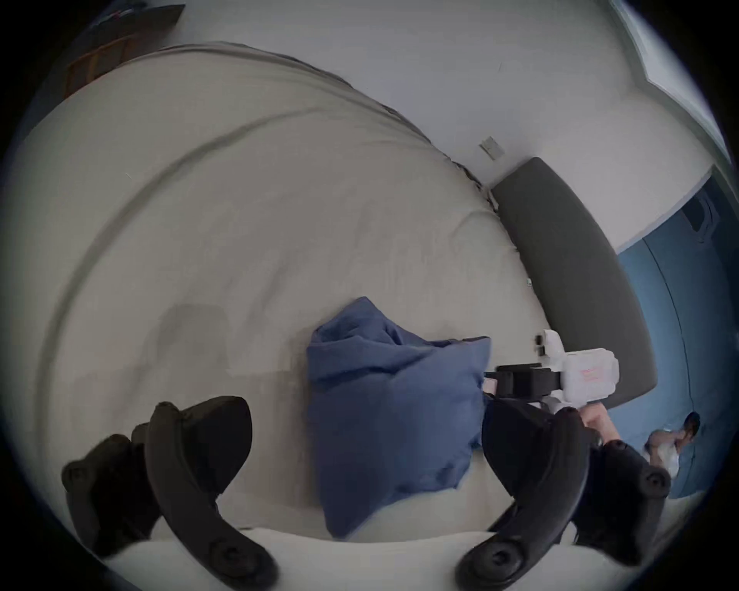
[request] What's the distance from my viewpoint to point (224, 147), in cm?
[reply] 17.3 cm from the camera.
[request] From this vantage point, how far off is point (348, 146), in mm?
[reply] 337 mm, roughly.
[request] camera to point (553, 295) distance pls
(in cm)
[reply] Somewhere near 83.7 cm.
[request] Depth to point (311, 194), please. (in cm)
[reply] It's about 22.3 cm away.
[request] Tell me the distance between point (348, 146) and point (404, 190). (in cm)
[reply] Close to 13.4 cm.
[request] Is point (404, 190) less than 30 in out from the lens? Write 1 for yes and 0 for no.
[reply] 1
